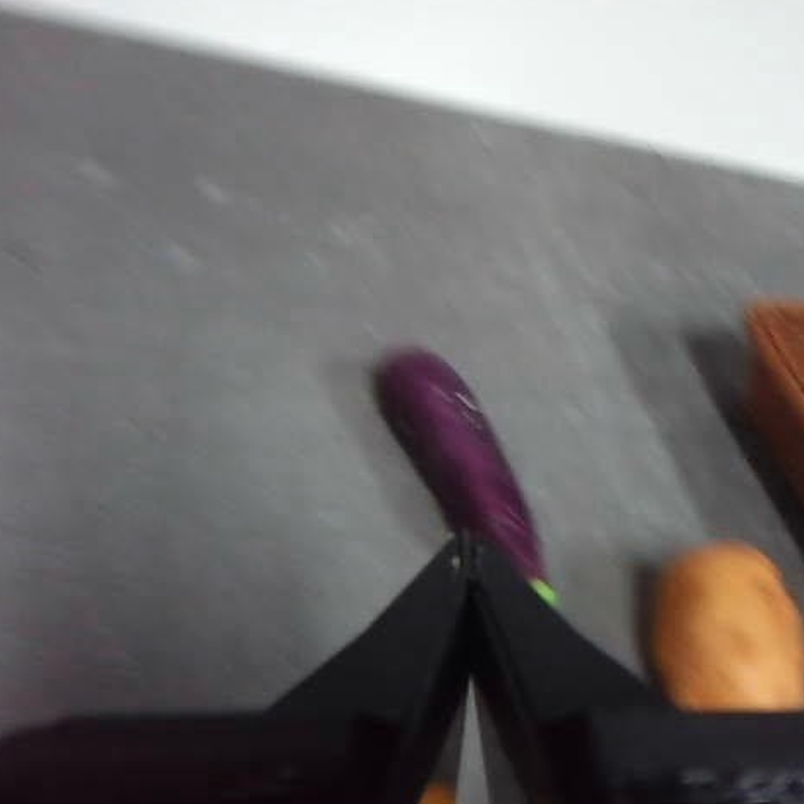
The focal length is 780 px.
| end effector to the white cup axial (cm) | Not visible. |
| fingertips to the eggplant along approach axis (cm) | 22 |
